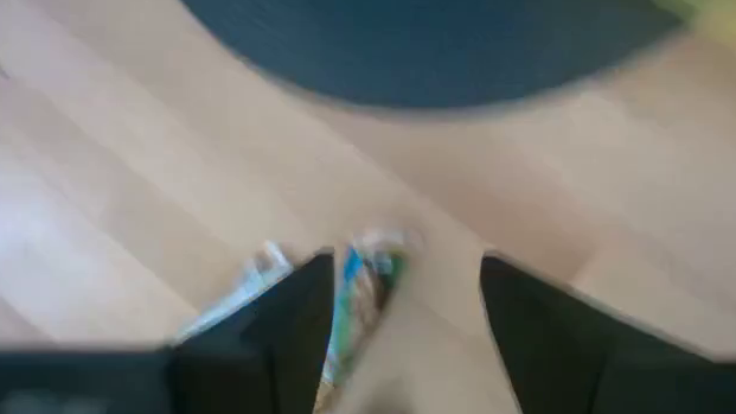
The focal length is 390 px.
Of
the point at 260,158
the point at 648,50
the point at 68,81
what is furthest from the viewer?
the point at 68,81

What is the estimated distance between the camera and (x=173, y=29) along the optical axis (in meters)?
0.24

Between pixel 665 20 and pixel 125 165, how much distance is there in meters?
0.33

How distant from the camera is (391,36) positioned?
0.694 feet

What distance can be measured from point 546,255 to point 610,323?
150mm

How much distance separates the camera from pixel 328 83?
0.728 ft

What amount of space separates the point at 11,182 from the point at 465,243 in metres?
0.33

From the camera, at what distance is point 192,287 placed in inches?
10.03

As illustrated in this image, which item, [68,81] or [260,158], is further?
[68,81]

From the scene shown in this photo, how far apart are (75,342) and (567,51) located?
37.8cm

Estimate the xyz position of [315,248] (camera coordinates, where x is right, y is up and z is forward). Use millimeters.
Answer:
(-32, -25, 232)

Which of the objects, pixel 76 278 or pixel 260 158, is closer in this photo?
pixel 260 158

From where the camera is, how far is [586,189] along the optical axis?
19.7cm

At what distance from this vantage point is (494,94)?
202 mm

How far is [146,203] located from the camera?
0.26m

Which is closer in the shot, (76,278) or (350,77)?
(350,77)

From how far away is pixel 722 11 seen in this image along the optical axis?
16.2cm

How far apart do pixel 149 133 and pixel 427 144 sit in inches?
7.21

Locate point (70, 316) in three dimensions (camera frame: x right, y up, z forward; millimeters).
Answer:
(-220, -81, 282)

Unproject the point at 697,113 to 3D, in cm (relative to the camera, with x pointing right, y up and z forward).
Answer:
(16.1, 4.6, 18.3)

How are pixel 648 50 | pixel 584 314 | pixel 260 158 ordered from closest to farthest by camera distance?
pixel 584 314, pixel 648 50, pixel 260 158

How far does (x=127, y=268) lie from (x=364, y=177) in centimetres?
18.2

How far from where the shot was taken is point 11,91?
27.8 cm
